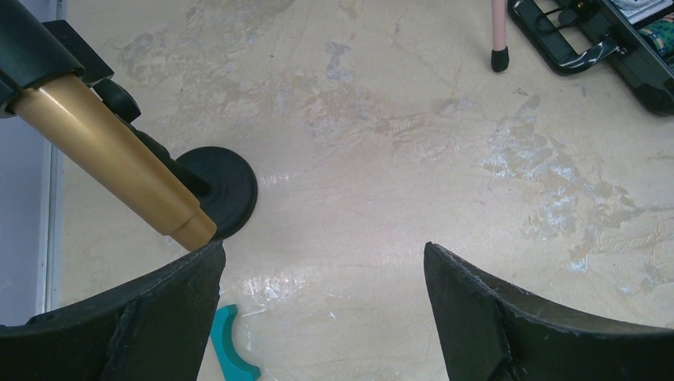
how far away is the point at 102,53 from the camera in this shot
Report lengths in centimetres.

44.5 centimetres.

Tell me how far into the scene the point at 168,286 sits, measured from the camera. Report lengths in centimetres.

9.7 centimetres.

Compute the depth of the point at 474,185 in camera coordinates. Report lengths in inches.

14.8 inches.

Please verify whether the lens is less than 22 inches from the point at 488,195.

Yes.

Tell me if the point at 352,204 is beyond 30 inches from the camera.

No.

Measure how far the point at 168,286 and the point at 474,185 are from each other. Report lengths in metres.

0.343 metres.

